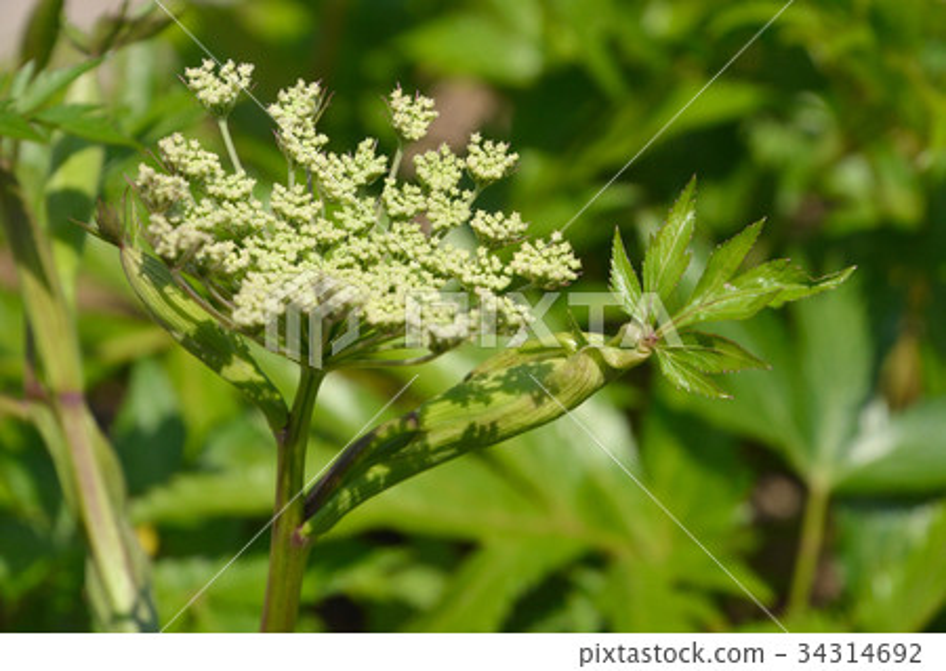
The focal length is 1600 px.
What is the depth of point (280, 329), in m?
0.36
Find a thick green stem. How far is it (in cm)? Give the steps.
Pixel: (291, 512)
Edges: (278, 629), (305, 369)
Apparent span = √((305 - 278)² + (629 - 369)²) = 261 px
Actual span ≈ 6.4 cm
Distance = focal length × actual span / apparent span = 1600 × 6.4 / 261 = 39.2 cm
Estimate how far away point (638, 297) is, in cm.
37.6
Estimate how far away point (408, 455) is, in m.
0.39
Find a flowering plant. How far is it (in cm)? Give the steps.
Pixel: (402, 301)
Edges: (99, 232), (837, 282)
Apparent span = √((837 - 99)² + (282 - 232)²) = 740 px
Actual span ≈ 17.2 cm
Distance = focal length × actual span / apparent span = 1600 × 17.2 / 740 = 37.2 cm
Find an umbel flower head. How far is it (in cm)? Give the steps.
Pixel: (345, 234)
Edges: (135, 184), (568, 280)
Apparent span = √((568 - 135)² + (280 - 184)²) = 444 px
Actual span ≈ 10.3 cm
Distance = focal length × actual span / apparent span = 1600 × 10.3 / 444 = 37.1 cm
